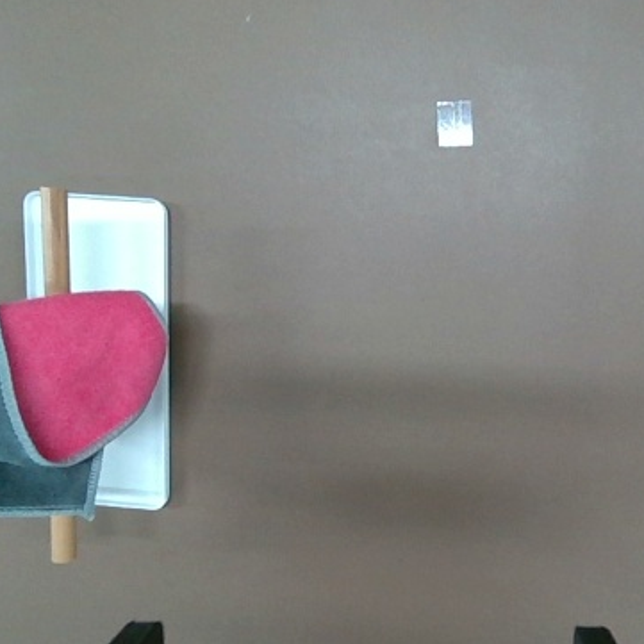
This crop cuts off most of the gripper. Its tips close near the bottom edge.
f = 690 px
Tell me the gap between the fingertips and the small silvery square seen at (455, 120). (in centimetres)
41.1 cm

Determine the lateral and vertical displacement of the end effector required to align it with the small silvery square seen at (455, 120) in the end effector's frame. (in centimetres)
right: 3.8 cm, then up: 21.3 cm

